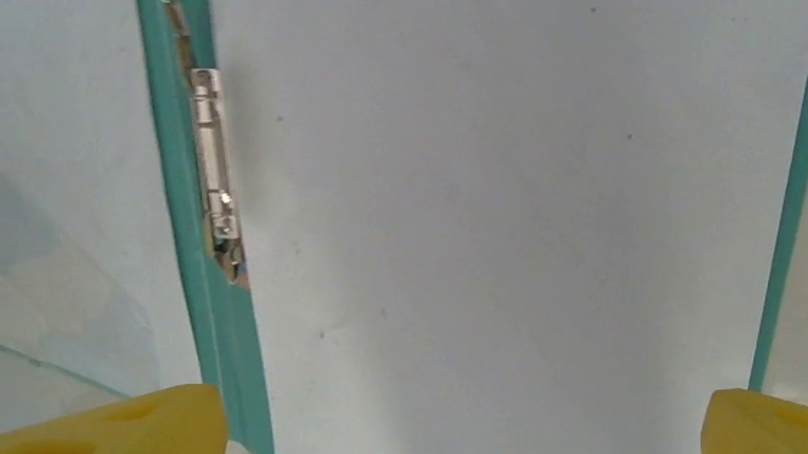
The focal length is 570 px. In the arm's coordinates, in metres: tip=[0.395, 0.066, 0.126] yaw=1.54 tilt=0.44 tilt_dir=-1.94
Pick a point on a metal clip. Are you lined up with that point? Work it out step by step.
Metal clip: at (221, 215)
Where the gripper would land: (595, 217)
Offset right in the picture ≈ -0.153 m
Offset up in the picture ≈ -0.016 m
Picture right, in the arm's axes = (cos(yaw), sin(yaw)) = (cos(1.54), sin(1.54)) = (0.031, 1.000)
Picture up, in the arm's axes = (-sin(yaw), cos(yaw)) = (-1.000, 0.031)
Move = offset right × picture right + offset up × picture up = -0.153 × (0.031, 1.000) + (-0.016) × (-1.000, 0.031) = (0.011, -0.153) m
New position = tip + move = (0.395, 0.066) + (0.011, -0.153) = (0.406, -0.087) m
Distance to move = √(0.011² + (-0.153)²) = 0.153 m
Lined up (within 0.02 m)? 0.153 ≥ 0.02, so no
